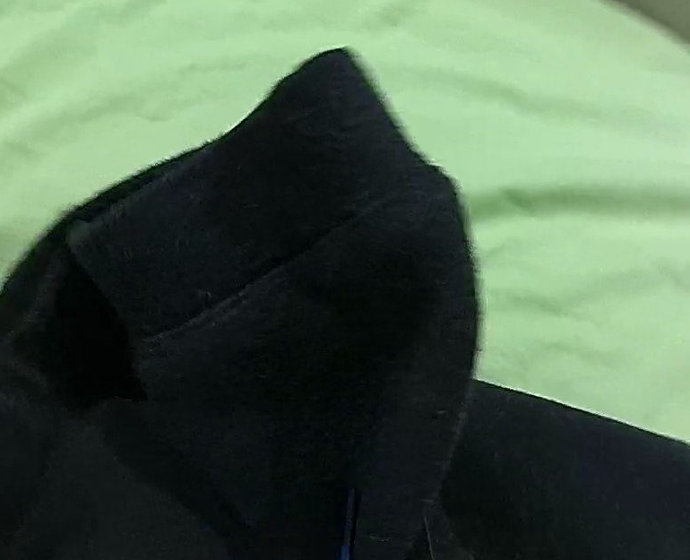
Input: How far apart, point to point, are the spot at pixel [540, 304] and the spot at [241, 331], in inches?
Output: 6.3
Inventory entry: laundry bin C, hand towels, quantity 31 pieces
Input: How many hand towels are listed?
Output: 31 pieces
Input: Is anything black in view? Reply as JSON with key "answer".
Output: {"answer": "yes"}
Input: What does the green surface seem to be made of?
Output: Cloth
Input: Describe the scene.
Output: A black piece of fabric, possibly a garment, is bunched up with a pointed fold at its top. It lies against a light green, slightly wrinkled cloth. A small strip of blue shows near the bottom edge.
